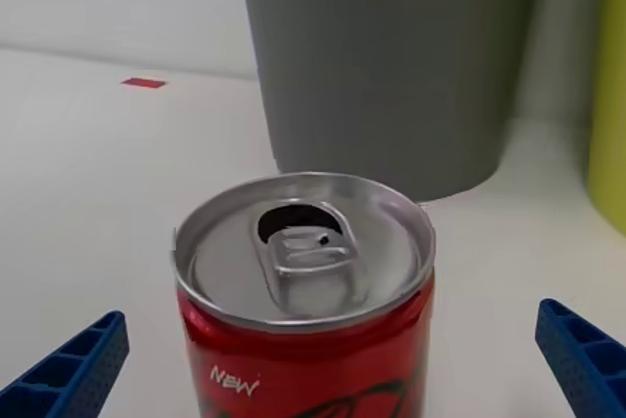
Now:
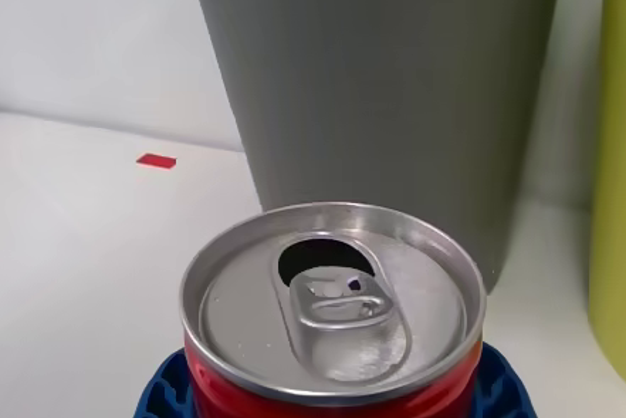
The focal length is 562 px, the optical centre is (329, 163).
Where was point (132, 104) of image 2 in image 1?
[124, 32]
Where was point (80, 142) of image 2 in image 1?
[66, 70]
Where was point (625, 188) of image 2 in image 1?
out of view
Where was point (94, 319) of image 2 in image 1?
[73, 191]
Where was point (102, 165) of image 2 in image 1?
[89, 86]
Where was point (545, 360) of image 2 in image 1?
[546, 225]
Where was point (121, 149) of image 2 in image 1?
[109, 76]
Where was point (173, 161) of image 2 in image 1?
[163, 84]
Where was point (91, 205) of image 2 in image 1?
[76, 112]
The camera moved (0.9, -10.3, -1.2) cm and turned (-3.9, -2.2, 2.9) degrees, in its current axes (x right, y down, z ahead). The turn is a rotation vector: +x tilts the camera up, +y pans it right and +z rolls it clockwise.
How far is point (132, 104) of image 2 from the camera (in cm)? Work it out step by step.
In image 1: (124, 32)
Lens distortion: small
Corrected for the turn = (124, 32) rotated by (3.9, 2.2, -2.9) degrees = (137, 3)
Disparity in y = 3 - 104 = -101 px
Pixels from centre = 3 - 163 = -160 px
Depth = (focal length * move down - pixels from centre * move ahead) / disparity = (562 * (-10.3) - (-160) * (-1.2)) / (-101) = (-5788.6 - 192) / (-101) = -5980.6 / (-101) = 59.2 cm
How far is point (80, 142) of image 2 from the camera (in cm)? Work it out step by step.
In image 1: (66, 70)
Lens distortion: small
Corrected for the turn = (66, 70) rotated by (3.9, 2.2, -2.9) degrees = (83, 45)
Disparity in y = 45 - 142 = -97 px
Pixels from centre = 45 - 163 = -118 px
Depth = (focal length * move down - pixels from centre * move ahead) / disparity = (562 * (-10.3) - (-118) * (-1.2)) / (-97) = (-5788.6 - 141.6) / (-97) = -5930.2 / (-97) = 61.1 cm
